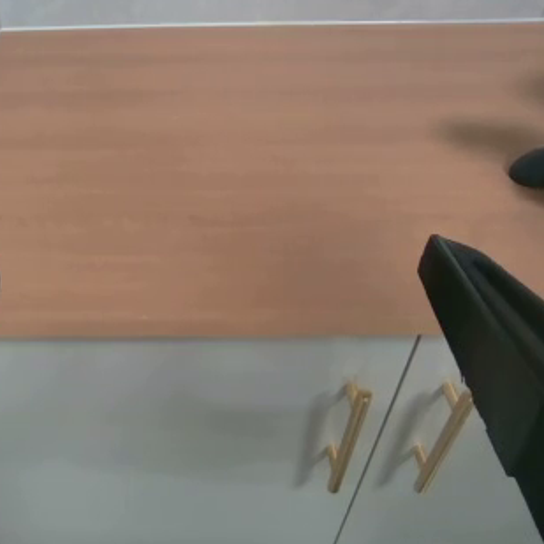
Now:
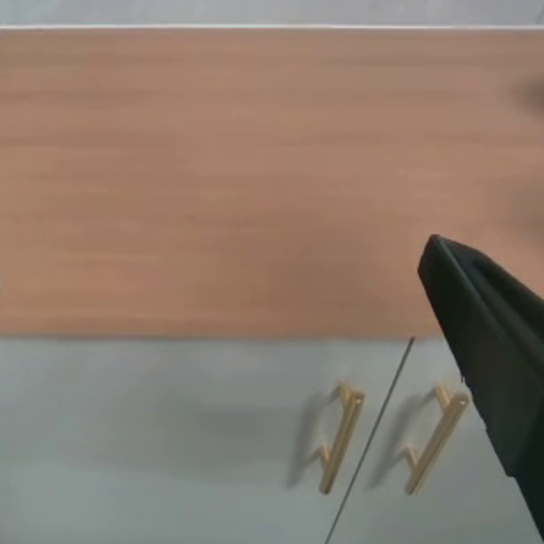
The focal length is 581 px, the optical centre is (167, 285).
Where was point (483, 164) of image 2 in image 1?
[488, 160]
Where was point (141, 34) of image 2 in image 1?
[143, 34]
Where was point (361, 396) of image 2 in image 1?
[368, 395]
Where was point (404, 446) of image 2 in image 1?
[412, 444]
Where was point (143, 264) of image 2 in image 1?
[146, 265]
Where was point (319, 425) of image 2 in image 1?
[326, 423]
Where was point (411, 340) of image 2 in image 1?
[417, 338]
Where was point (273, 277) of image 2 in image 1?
[277, 276]
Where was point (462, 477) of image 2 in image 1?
[470, 475]
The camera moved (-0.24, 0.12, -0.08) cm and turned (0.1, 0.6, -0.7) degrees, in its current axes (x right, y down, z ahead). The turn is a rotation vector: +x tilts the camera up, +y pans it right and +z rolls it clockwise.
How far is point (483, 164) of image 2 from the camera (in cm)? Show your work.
Same point in image 1: (488, 160)
Lens distortion: small
With the camera's turn undone = (488, 160) rotated by (-0.1, -0.6, 0.7) degrees = (481, 166)
Disparity in x = 481 − 483 = -2 px, too small to triangulate
Estimated depth ≈ 54.5 cm
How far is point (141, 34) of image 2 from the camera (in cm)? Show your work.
Same point in image 1: (143, 34)
Lens distortion: small
With the camera's turn undone = (143, 34) rotated by (-0.1, -0.6, 0.7) degrees = (140, 35)
Disparity in x = 140 − 141 = -1 px, too small to triangulate
Estimated depth ≈ 79.3 cm
